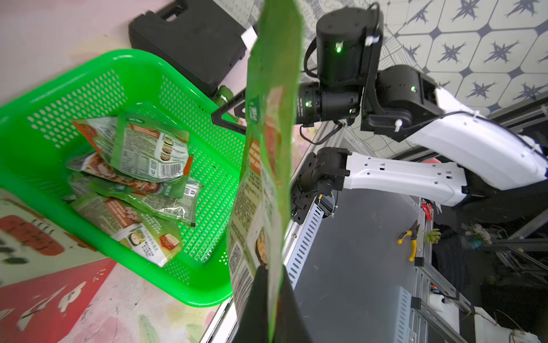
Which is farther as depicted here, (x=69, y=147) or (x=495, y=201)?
(x=69, y=147)

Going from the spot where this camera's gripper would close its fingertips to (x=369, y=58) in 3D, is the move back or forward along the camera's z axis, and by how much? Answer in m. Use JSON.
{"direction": "forward", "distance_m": 0.123}

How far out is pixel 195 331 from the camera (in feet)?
1.088

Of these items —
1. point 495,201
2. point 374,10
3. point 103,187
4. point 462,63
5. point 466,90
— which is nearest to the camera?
point 374,10

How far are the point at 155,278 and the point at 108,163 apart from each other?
164 mm

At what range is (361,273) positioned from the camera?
0.527 metres

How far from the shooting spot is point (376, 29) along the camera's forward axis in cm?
19.5

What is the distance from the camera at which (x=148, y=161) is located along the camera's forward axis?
0.308 meters

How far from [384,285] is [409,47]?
0.599 m

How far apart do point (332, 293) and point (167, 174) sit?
450 mm

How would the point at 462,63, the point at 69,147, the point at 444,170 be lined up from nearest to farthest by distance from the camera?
the point at 69,147, the point at 444,170, the point at 462,63

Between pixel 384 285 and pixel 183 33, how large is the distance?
2.635 feet

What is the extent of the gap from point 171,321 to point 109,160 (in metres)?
0.263

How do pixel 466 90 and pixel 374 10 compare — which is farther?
pixel 466 90

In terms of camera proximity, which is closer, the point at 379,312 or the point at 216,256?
the point at 216,256

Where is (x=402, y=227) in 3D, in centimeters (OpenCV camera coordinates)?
(45.9, 19.9, 66.9)

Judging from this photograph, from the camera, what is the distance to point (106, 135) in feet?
1.025

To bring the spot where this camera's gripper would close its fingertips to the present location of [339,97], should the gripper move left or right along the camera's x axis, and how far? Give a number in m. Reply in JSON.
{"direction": "right", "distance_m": 0.096}

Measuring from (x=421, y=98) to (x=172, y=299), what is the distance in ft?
1.538

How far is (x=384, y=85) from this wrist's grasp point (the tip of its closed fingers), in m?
0.261

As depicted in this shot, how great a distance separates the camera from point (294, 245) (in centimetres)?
46.4

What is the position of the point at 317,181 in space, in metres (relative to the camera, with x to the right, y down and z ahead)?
(0.106, 0.030, 0.430)

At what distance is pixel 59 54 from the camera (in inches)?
14.41

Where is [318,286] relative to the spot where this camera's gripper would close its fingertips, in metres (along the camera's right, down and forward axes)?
(0.114, 0.215, 0.362)

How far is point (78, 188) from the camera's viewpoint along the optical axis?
9.94 inches

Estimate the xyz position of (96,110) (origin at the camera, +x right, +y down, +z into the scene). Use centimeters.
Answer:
(-30.3, -9.2, 33.4)

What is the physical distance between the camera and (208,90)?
43.5cm
